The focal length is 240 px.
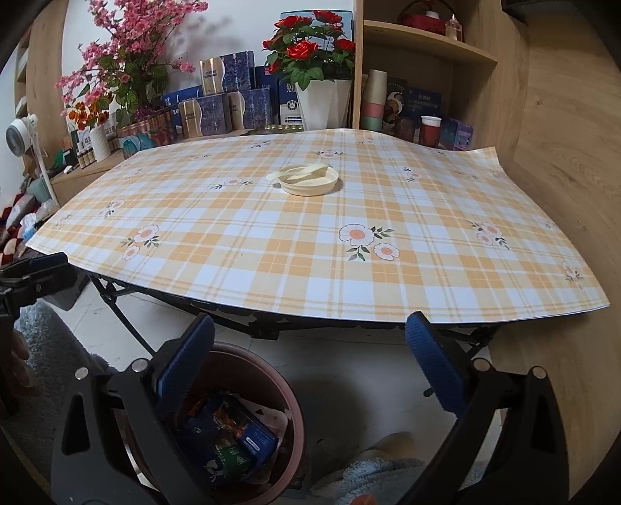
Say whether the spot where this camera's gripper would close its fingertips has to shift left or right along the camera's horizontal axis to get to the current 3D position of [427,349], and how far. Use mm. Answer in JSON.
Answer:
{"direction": "right", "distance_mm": 48}

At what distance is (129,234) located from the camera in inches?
10.35

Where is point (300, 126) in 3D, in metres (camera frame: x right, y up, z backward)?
(-0.042, 0.475, -0.839)

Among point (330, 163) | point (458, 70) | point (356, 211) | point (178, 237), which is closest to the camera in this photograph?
point (178, 237)

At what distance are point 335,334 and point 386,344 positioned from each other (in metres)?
0.160

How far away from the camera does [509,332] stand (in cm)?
51.3

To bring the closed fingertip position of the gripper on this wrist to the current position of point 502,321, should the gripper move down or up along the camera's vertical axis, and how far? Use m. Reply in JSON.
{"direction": "down", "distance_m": 0.031}

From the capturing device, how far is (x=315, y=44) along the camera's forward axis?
1.432ft

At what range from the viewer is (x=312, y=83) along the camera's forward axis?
0.536 m

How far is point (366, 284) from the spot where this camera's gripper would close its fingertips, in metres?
0.089

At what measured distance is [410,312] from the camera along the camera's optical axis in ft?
0.590

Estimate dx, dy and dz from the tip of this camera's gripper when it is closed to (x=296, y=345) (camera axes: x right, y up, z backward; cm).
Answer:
(-4.5, -25.0, -54.1)

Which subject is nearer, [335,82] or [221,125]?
[335,82]

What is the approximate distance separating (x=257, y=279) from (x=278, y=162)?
293 mm

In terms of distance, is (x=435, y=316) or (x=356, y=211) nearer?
(x=435, y=316)

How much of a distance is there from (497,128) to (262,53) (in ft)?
3.075

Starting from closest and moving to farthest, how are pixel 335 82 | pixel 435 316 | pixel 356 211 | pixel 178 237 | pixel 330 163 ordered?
pixel 435 316
pixel 178 237
pixel 356 211
pixel 330 163
pixel 335 82

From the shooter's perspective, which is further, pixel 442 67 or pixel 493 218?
pixel 442 67

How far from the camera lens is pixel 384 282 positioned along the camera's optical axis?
20.5 cm

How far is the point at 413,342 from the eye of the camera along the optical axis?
0.328ft

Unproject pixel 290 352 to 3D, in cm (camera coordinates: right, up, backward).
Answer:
(-5.9, -30.1, -65.3)

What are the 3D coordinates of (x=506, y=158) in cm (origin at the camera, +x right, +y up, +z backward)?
(62.6, 28.9, -53.3)

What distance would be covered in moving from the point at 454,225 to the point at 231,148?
51.8 centimetres

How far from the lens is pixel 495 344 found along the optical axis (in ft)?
1.844

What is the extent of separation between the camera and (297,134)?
62.0cm

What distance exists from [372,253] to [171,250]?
0.218 meters

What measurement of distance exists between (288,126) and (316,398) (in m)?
0.921
